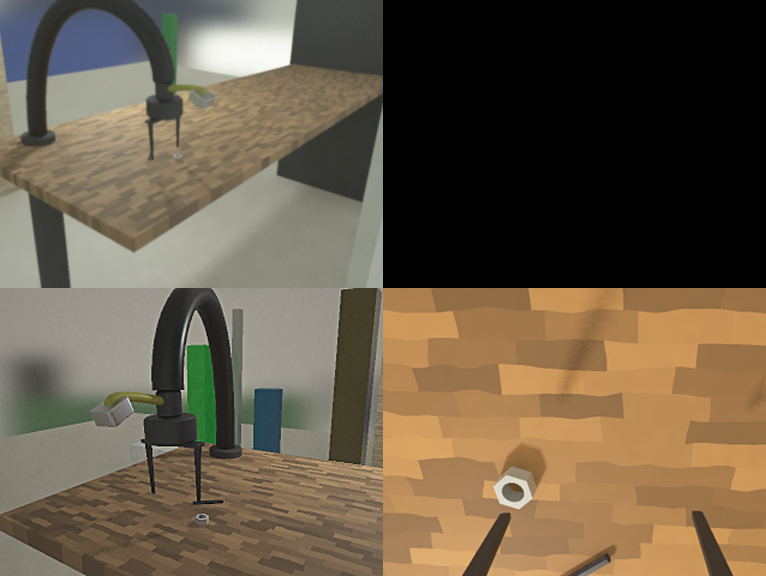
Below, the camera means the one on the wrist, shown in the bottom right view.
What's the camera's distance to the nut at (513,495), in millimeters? 213 mm.
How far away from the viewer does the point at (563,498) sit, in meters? 0.215 m.
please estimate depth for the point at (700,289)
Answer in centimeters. 16.0 cm.
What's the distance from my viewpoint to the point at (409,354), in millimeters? 193 mm.
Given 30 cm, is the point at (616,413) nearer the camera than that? Yes.
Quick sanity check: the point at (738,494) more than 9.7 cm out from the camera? Yes.
